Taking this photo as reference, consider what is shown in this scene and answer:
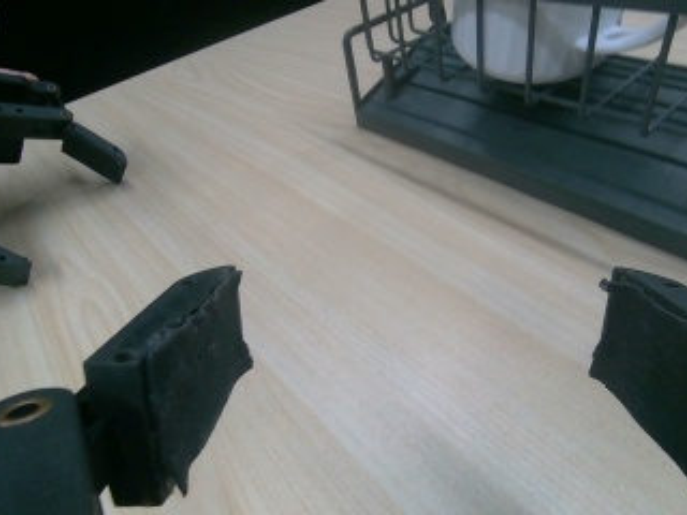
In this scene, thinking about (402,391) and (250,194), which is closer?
(402,391)

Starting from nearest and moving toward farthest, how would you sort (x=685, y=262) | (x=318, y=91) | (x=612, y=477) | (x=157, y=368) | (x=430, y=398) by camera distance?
1. (x=157, y=368)
2. (x=612, y=477)
3. (x=430, y=398)
4. (x=685, y=262)
5. (x=318, y=91)

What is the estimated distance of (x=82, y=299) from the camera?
0.244 metres

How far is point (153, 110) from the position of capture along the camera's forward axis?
407mm

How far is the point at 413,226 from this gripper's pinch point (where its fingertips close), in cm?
12.9

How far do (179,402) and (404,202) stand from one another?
0.197 meters

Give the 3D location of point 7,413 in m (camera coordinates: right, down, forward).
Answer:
(-0.042, 0.020, 0.061)

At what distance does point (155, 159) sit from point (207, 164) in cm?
4.4

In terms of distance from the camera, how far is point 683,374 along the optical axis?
0.071 metres

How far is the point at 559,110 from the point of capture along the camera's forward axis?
0.795 feet

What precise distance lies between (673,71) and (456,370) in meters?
0.191

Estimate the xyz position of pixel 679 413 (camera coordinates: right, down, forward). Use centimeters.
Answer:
(5.5, 2.6, 7.2)

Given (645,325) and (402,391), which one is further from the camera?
(402,391)

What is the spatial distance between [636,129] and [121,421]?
0.244m

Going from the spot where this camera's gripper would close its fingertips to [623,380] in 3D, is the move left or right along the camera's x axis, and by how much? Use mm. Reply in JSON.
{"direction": "right", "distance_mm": 37}

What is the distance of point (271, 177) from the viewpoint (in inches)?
11.69

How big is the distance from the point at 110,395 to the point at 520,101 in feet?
0.839

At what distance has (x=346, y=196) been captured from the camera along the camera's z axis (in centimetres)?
26.7

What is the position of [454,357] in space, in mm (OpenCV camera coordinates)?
(43, 39, 178)

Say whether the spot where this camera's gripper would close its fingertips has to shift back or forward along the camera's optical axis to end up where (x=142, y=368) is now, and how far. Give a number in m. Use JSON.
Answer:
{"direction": "back", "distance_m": 0.047}

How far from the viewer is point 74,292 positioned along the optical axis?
249 mm

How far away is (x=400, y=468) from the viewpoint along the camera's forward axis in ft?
0.499

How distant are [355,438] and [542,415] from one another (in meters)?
0.065

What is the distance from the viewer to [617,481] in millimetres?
136

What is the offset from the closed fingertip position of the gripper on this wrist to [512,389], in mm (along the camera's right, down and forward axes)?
(44, 41, 53)

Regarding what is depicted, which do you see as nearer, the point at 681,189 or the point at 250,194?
the point at 681,189

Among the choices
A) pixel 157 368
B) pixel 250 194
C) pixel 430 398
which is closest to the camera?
pixel 157 368
